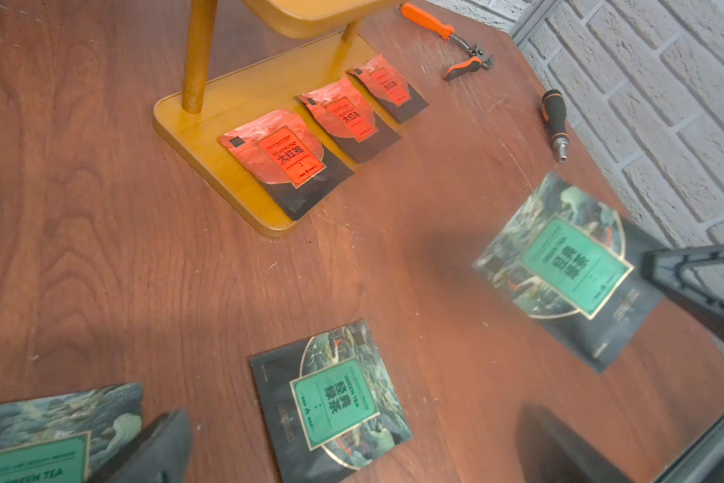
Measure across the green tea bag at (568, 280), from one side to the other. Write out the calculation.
Real span ≈ 7.5 cm
Edges: (537, 320), (620, 216)
Span in pixels = √((620 − 537)² + (320 − 216)²) = 133 px
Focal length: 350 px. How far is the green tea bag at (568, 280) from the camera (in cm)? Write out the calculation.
Depth = focal length × real span / span in pixels = 350 × 7.5 / 133 = 19.7 cm
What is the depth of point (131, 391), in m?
0.188
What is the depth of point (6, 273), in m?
0.191
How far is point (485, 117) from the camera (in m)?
0.534
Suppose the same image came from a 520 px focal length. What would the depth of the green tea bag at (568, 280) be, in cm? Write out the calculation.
Depth = focal length × real span / span in pixels = 520 × 7.5 / 133 = 29.3 cm
